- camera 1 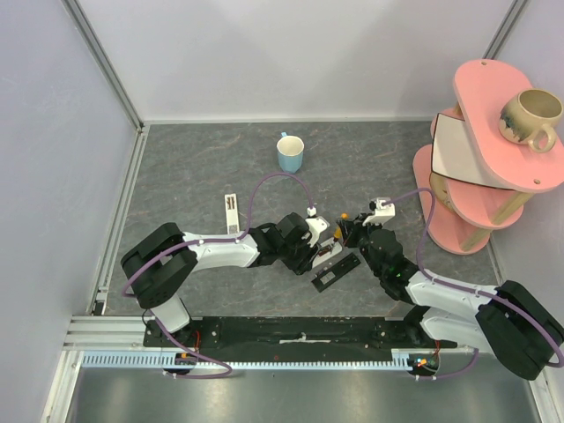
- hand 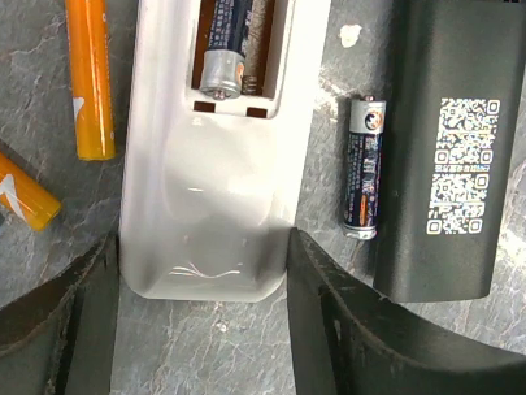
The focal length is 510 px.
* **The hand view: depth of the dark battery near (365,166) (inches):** 5.9
